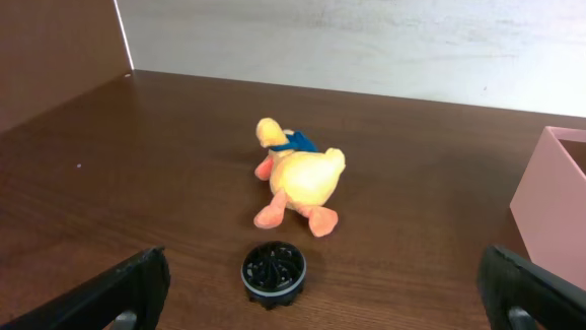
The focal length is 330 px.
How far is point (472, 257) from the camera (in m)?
0.31
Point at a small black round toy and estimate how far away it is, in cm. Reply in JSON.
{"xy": [274, 269], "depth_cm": 25.9}
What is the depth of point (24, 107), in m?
0.50
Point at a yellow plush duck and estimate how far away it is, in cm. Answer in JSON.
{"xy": [300, 171], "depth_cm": 32.3}
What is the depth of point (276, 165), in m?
0.34
